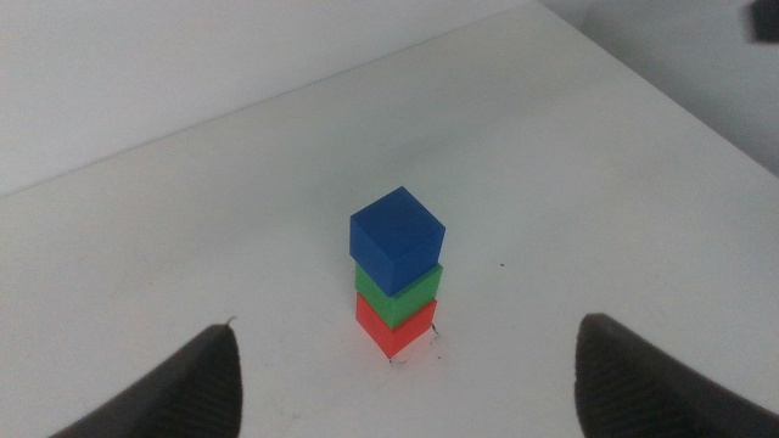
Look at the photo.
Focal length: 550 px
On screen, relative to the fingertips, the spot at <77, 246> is higher.
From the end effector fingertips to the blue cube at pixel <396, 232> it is 27.2cm.
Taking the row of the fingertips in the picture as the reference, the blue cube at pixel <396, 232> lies above it.
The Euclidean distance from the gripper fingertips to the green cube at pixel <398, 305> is 30.9cm.
